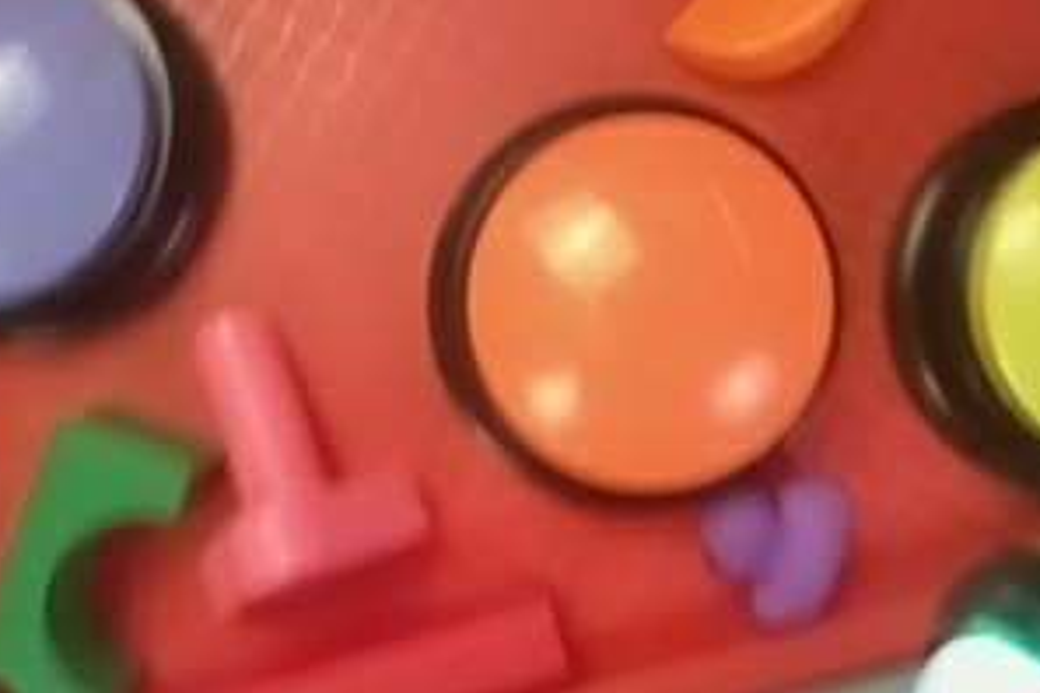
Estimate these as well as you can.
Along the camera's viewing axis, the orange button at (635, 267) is 22.4cm out.
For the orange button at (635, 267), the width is 7.9cm.
